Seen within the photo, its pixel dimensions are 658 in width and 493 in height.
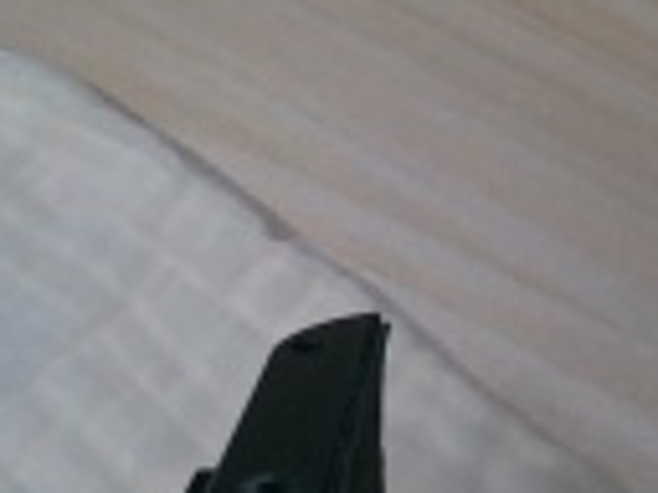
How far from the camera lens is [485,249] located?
15.5 cm

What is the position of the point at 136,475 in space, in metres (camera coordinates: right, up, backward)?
(-0.024, -0.030, -0.146)

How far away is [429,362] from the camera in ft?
0.481

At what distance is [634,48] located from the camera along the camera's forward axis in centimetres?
17.1

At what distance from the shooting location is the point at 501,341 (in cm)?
14.7

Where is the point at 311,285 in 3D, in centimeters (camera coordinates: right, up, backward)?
(-0.2, -0.6, -15.7)

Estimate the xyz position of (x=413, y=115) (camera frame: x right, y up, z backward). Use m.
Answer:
(0.013, 0.020, -0.170)

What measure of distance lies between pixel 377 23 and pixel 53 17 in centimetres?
5.6

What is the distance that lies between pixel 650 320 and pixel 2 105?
0.108m

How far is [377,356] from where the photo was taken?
0.306ft

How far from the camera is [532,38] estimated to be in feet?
0.575

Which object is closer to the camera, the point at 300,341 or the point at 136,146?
the point at 300,341

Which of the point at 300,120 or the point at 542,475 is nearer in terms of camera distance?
the point at 542,475

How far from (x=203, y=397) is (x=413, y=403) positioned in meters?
0.028

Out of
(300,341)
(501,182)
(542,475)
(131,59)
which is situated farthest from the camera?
(131,59)

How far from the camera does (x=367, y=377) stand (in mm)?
88

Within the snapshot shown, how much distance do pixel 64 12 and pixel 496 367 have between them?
0.327 ft

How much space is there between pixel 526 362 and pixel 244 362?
0.038 metres

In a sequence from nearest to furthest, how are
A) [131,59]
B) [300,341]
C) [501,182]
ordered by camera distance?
[300,341]
[501,182]
[131,59]

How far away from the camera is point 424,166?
0.540ft

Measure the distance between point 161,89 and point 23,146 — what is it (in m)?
0.023

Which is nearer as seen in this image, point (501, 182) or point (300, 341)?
point (300, 341)

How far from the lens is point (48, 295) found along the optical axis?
164 millimetres
